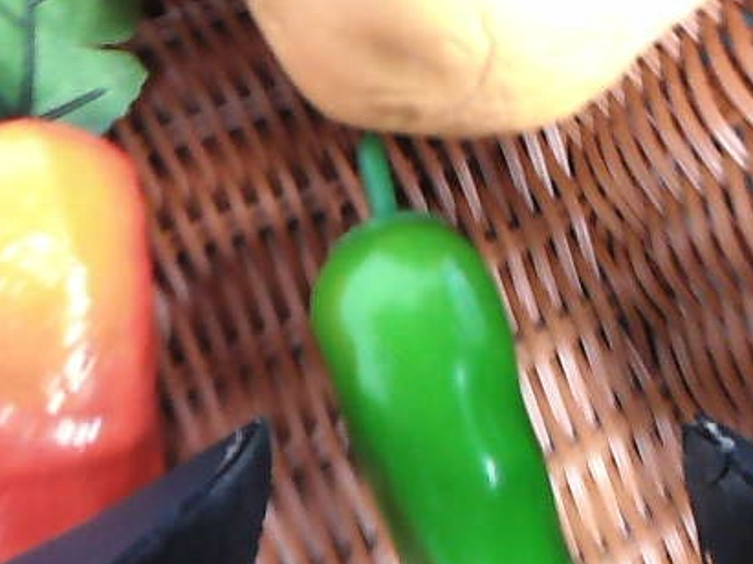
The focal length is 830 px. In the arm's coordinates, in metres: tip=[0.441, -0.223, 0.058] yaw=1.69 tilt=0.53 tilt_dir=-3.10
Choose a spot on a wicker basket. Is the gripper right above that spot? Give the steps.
Wicker basket: at (742, 297)
Spot straight below the gripper: (480, 445)
Gap right in the picture ~ 0.047 m
Gap up in the picture ~ 0.026 m
Picture right, in the arm's axes = (cos(yaw), sin(yaw)) = (cos(1.69), sin(1.69)) = (-0.119, 0.993)
Picture up, in the arm's axes = (-sin(yaw), cos(yaw)) = (-0.993, -0.119)
Move = gap right * picture right + gap up * picture up = 0.047 * (-0.119, 0.993) + 0.026 * (-0.993, -0.119) = (-0.031, 0.044) m
New position = tip + move = (0.441, -0.223) + (-0.031, 0.044) = (0.410, -0.179) m
Distance to move = sqrt((-0.031)**2 + 0.044**2) = 0.054 m
Lined up (within 0.02 m)? 0.054 >= 0.02, so no
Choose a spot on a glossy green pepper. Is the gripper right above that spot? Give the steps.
Glossy green pepper: at (440, 451)
Spot straight below the gripper: (480, 445)
Gap right in the picture ~ -0.006 m
Gap up in the picture ~ 0.000 m
Picture right, in the arm's axes = (cos(yaw), sin(yaw)) = (cos(1.69), sin(1.69)) = (-0.119, 0.993)
Picture up, in the arm's axes = (-sin(yaw), cos(yaw)) = (-0.993, -0.119)
Move = gap right * picture right + gap up * picture up = -0.006 * (-0.119, 0.993) + 0.000 * (-0.993, -0.119) = (0.001, -0.006) m
New position = tip + move = (0.441, -0.223) + (0.001, -0.006) = (0.442, -0.229) m
Distance to move = sqrt(0.001**2 + (-0.006)**2) = 0.006 m
Lined up (within 0.02 m)? 0.006 < 0.02, so yes
